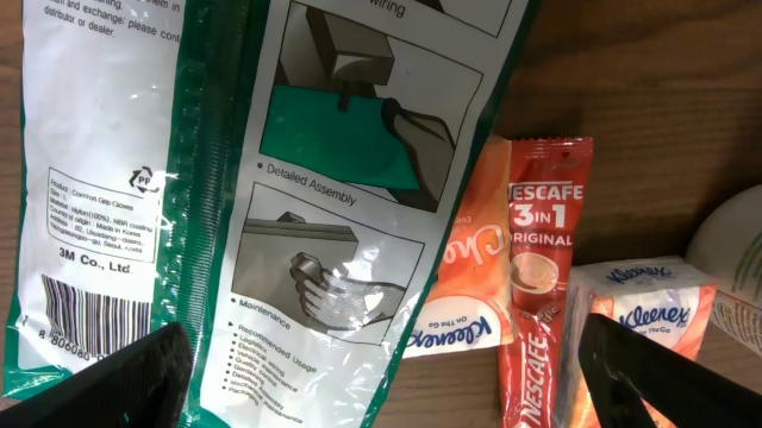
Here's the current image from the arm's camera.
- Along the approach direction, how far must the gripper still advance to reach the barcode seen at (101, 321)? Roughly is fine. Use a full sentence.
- The approach-axis offset between the TCP and the barcode seen at (101, 321) is 3 cm.
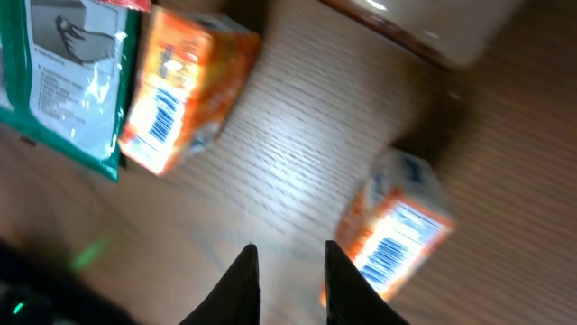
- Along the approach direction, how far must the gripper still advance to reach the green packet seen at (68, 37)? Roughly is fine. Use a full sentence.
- The approach-axis offset between the TCP and the green packet seen at (68, 37) is 11 cm.
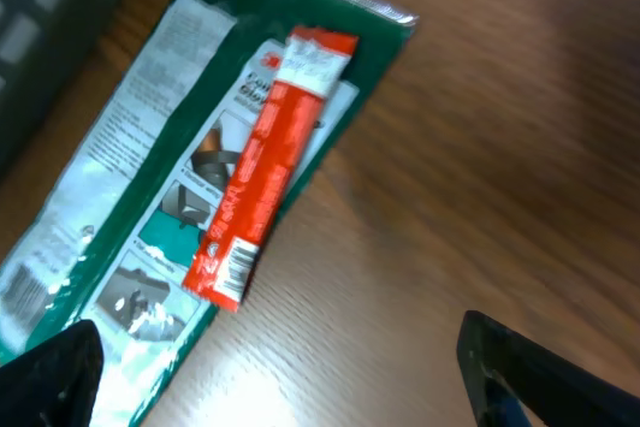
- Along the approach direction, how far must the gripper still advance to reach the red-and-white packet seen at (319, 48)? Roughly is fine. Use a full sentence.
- The approach-axis offset between the TCP and the red-and-white packet seen at (319, 48) is 15 cm.
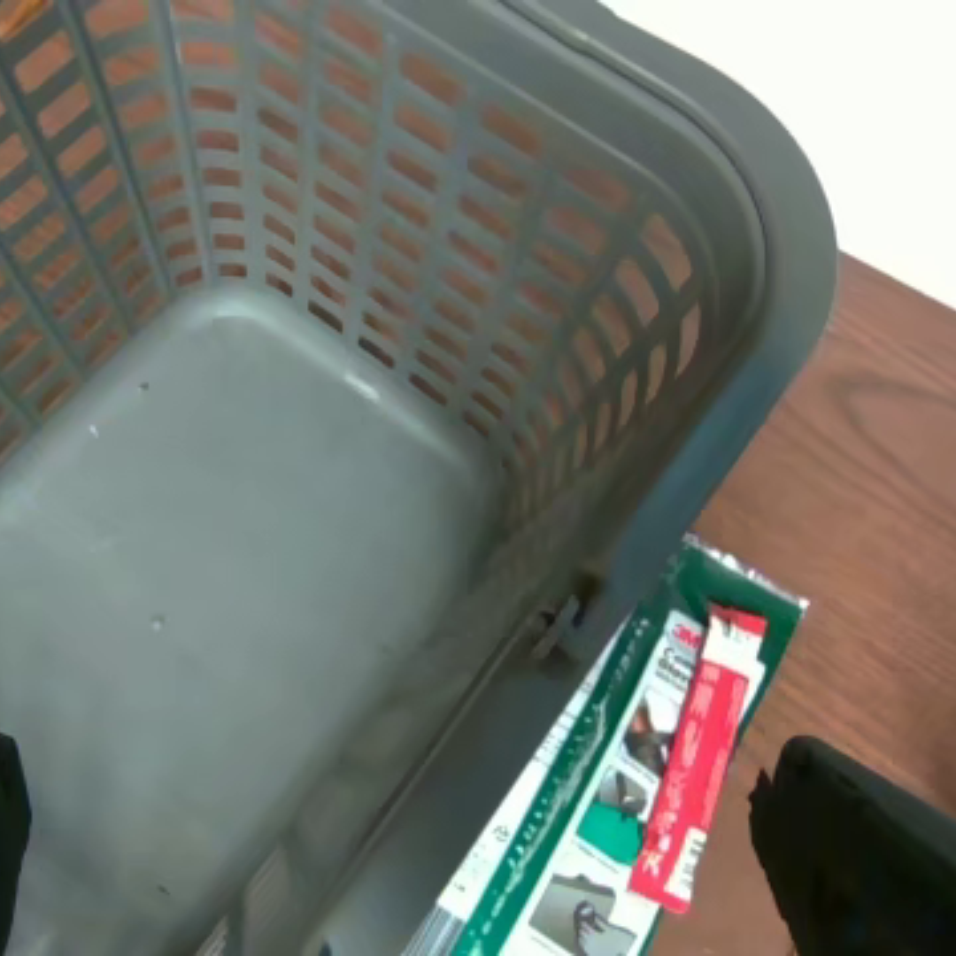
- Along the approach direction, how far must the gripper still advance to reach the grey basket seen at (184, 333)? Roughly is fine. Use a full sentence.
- The approach-axis offset between the TCP and the grey basket seen at (184, 333) is 41 cm.
